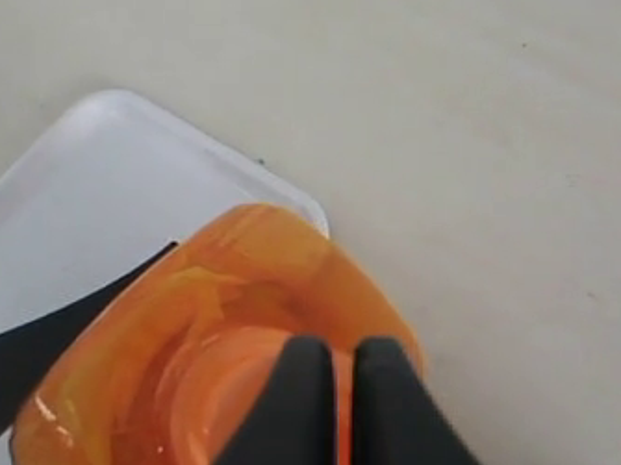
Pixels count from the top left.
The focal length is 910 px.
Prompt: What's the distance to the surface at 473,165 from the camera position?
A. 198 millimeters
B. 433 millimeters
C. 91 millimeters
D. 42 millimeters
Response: B.

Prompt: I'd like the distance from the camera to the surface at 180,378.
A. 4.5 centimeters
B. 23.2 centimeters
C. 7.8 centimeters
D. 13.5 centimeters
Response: B.

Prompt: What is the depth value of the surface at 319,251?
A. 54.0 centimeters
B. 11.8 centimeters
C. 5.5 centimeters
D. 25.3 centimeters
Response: D.

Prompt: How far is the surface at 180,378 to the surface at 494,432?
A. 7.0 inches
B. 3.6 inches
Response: A.

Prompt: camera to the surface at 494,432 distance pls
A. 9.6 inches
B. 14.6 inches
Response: B.

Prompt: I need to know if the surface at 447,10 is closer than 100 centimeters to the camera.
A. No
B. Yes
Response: B.

